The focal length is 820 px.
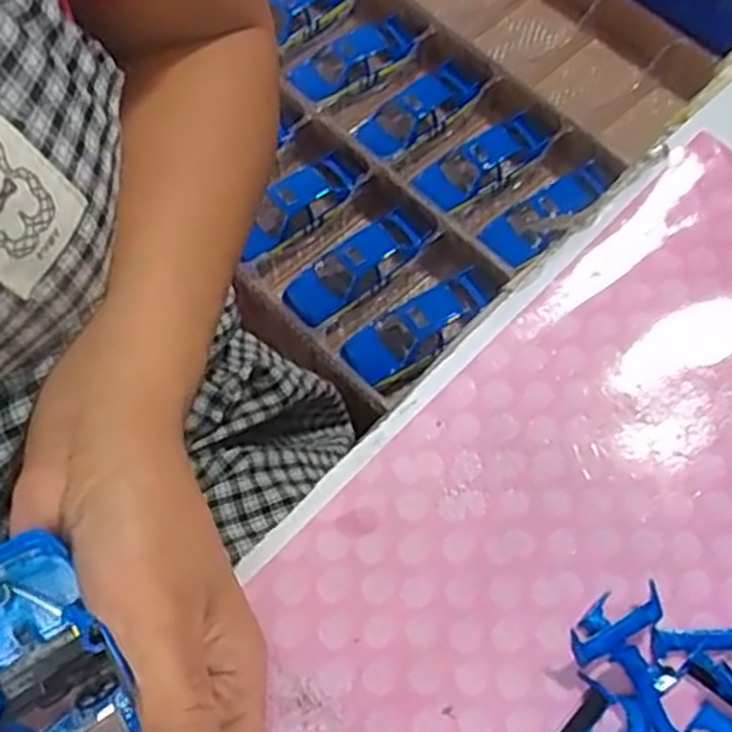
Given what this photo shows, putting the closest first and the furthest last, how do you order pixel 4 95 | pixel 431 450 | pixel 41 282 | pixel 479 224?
pixel 4 95 → pixel 41 282 → pixel 431 450 → pixel 479 224

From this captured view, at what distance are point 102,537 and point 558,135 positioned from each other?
22.86 inches

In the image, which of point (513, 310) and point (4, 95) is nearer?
point (4, 95)

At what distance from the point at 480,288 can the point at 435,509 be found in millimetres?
366

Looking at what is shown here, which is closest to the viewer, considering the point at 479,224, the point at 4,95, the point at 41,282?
the point at 4,95

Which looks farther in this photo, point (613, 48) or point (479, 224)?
point (613, 48)

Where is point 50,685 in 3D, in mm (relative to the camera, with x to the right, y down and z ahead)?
(-96, 98, 256)

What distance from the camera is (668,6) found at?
0.813 m

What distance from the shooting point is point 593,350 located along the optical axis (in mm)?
343

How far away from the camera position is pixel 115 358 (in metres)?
0.290

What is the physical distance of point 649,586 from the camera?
0.956 ft

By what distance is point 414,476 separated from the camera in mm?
325

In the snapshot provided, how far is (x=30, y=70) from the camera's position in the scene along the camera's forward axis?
0.243 metres

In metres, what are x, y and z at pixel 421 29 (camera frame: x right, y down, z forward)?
(0.053, -0.313, 0.774)

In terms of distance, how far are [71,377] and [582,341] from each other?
20.1 centimetres

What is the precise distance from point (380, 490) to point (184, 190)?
14.5 centimetres

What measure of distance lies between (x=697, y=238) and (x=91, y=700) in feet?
1.001

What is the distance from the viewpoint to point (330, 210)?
71.3 centimetres

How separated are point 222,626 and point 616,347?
19.3 cm

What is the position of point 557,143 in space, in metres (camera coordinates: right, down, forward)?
(0.175, -0.202, 0.745)

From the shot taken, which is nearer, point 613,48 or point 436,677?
point 436,677

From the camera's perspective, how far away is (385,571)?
12.01 inches

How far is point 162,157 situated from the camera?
1.118 feet
